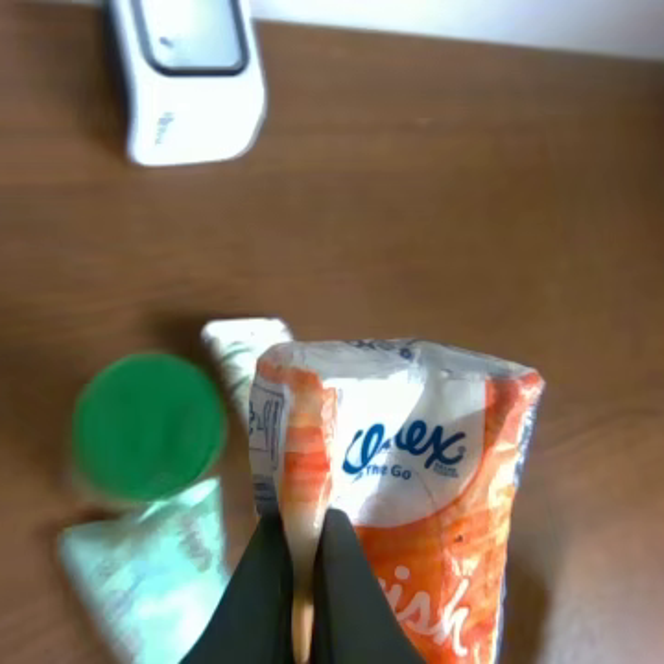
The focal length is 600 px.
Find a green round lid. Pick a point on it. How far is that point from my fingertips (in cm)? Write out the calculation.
Where the fingertips would meet: pixel (303, 545), depth ≈ 9.5 cm
Green round lid: pixel (150, 417), depth ≈ 26.9 cm
Ahead = object depth - fingertip depth = 26.9 - 9.5 = 17.4 cm
Right of the fingertips ≈ -7.0 cm
Down from the fingertips ≈ 0.4 cm
Total distance = sqrt(ahead^2 + right^2 + down^2) = sqrt(17.4^2 + (-7.0)^2 + 0.4^2) = 18.8 cm
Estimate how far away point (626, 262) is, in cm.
61.2
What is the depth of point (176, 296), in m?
0.387
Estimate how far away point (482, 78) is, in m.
0.610
